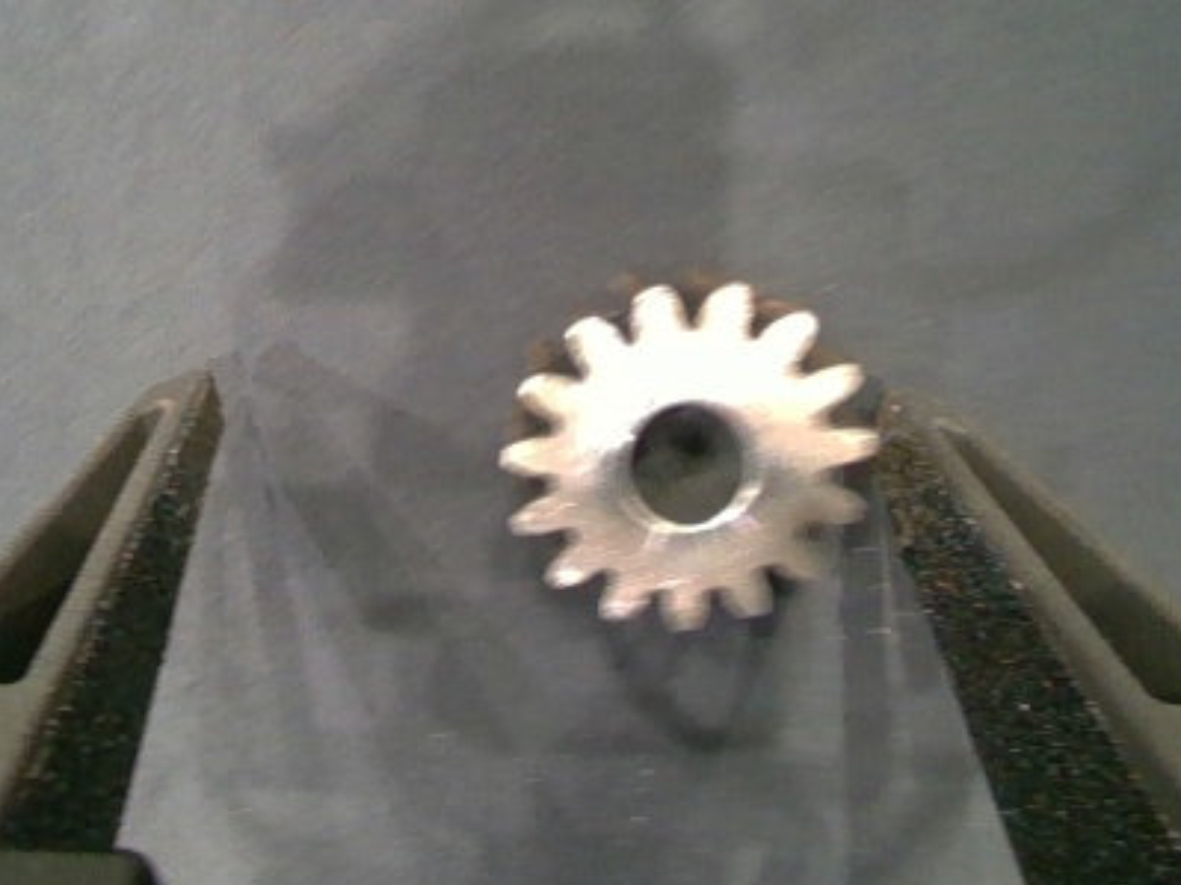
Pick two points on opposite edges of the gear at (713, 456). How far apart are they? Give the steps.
Physical size ≈ 4.6 cm
Edges: (504, 465), (874, 450)
Size in the image = √((874 − 504)² + (465 − 450)²) = 370 px
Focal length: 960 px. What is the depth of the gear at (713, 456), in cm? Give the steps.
Distance = focal length × physical size / size in the image = 960 × 4.6 / 370 = 11.9 cm
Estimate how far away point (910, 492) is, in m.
0.113
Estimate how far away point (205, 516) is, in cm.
14.5
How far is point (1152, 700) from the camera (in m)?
0.076
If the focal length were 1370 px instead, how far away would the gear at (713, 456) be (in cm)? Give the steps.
Distance = focal length × physical size / size in the image = 1370 × 4.6 / 370 = 17.0 cm
